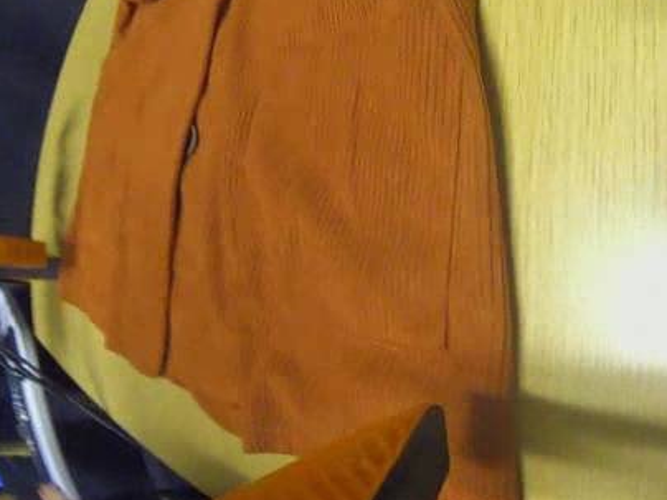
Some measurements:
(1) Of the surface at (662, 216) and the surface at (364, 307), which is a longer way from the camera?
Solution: The more distant is the surface at (364, 307).
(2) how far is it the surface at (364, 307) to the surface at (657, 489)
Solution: 136 mm
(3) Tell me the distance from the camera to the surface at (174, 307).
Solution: 334 mm or so.
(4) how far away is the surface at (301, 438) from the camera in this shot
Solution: Its depth is about 243 mm.
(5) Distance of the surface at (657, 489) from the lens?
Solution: It's about 140 mm away.
